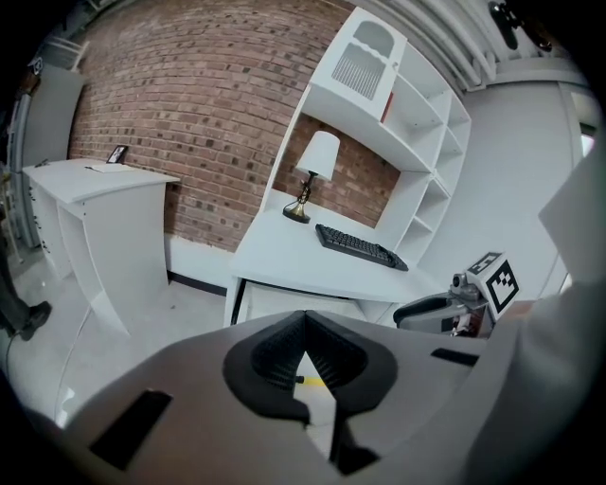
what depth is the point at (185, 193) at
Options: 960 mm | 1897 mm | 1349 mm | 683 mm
683 mm
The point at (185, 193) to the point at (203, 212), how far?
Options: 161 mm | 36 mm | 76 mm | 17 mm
161 mm
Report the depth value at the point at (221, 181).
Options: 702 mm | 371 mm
702 mm
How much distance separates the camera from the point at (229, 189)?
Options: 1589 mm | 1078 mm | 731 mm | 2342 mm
731 mm
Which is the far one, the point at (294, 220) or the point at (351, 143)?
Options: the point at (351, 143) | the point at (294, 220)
the point at (351, 143)
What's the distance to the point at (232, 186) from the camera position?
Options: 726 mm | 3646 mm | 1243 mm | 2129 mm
726 mm
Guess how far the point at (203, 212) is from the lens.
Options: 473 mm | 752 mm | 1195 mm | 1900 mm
752 mm
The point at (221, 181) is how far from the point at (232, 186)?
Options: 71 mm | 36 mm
71 mm
